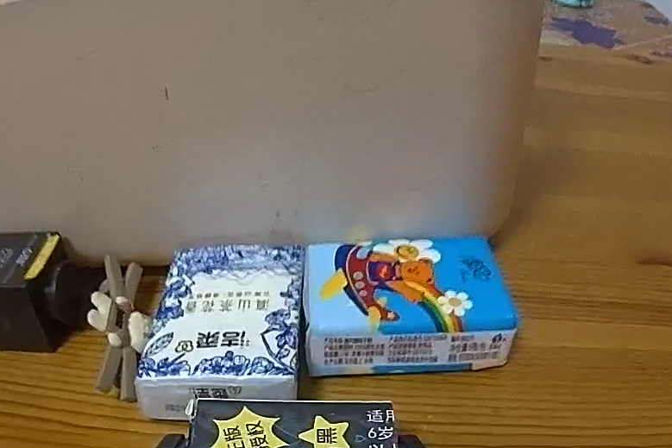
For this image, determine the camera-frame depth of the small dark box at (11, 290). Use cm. It's roughly 20.5 cm from the lens.
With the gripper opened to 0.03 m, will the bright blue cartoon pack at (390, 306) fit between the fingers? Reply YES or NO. NO
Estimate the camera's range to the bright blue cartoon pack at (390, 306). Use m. The depth is 0.195 m.
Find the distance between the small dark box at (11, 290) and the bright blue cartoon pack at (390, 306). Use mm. Estimated: 126 mm.
